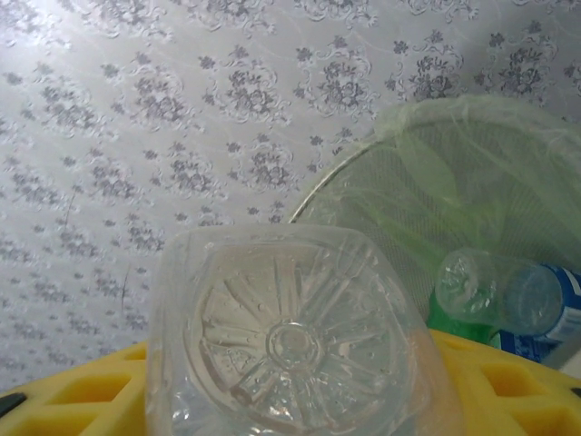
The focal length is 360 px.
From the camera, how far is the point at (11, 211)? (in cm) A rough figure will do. 41 centimeters or so.
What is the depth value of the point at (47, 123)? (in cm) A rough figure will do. The depth is 34 centimeters.
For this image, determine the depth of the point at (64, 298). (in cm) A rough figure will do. The point at (64, 298) sits about 51 centimeters away.
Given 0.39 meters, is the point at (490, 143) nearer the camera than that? Yep.
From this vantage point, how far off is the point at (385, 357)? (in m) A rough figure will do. 0.08 meters from the camera.
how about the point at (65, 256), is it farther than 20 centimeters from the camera Yep.
